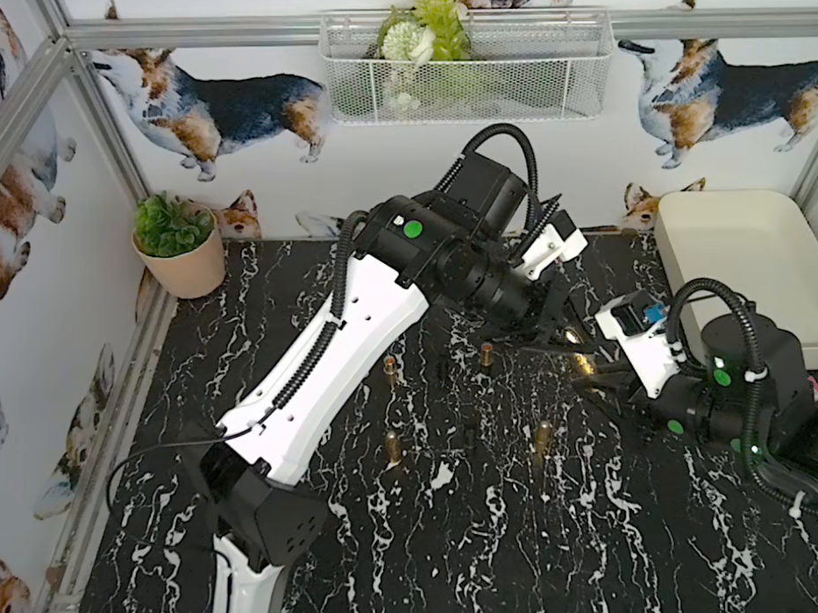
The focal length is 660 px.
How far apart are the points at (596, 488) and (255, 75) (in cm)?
79.9
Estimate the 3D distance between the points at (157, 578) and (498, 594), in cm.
44.3
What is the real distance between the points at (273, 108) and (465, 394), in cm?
55.5
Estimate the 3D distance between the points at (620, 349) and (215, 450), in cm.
35.4
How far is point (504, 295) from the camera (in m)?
0.609
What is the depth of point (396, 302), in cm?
50.4
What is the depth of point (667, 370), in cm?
60.6
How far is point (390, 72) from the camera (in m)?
0.893
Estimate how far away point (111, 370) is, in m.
1.084
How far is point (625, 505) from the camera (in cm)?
91.0
